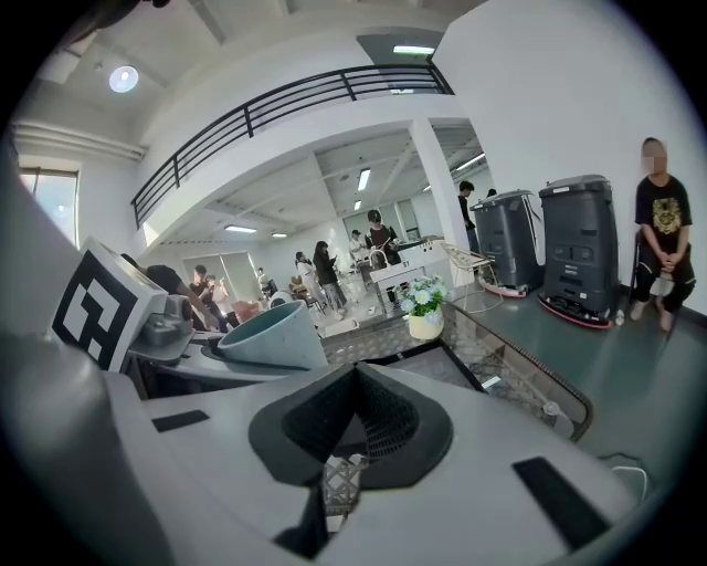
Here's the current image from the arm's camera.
- depth at the cup at (276, 338): 0.3 ft
- depth at point (203, 241): 12.2 ft
- depth at point (253, 149): 5.2 ft
